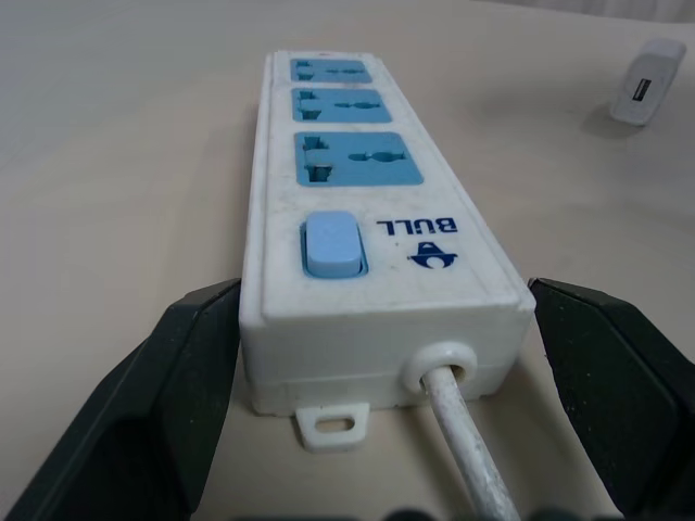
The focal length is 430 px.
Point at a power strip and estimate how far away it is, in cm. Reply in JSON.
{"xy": [369, 218], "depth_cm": 9.8}
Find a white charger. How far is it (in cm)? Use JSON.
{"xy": [647, 80], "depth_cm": 21.4}
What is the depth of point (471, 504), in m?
0.083
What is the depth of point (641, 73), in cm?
21.5
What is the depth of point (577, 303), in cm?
8.3
